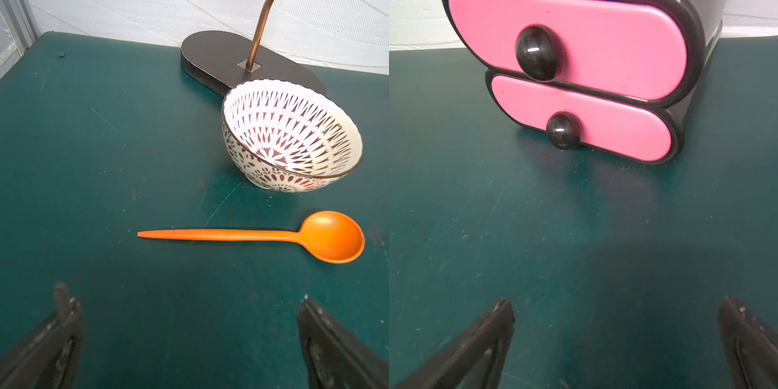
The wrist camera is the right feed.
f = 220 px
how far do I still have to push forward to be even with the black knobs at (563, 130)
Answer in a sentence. The forward distance from the fingertips along the gripper's axis to the black knobs at (563, 130) is 0.122 m.
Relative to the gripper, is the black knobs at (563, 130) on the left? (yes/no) yes
